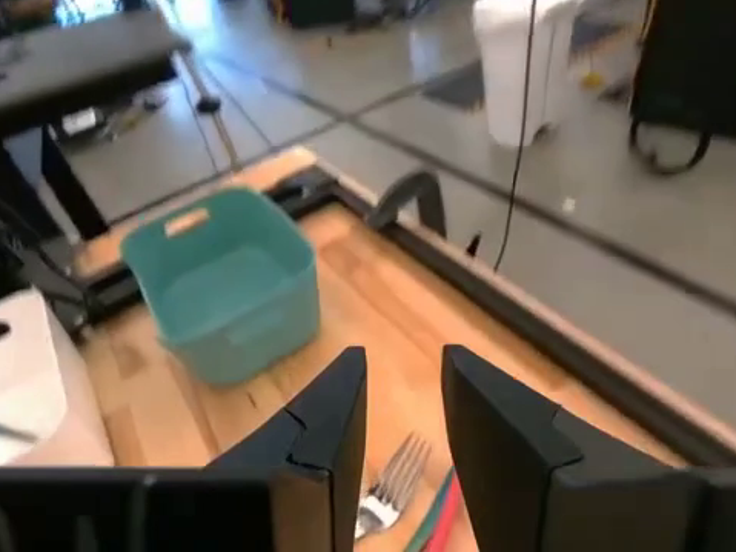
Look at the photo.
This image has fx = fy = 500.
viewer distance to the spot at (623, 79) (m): 2.61
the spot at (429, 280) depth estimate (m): 0.48
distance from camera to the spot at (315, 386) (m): 0.08
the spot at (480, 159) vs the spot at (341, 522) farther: spot at (480, 159)
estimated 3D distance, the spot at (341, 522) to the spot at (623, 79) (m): 3.07
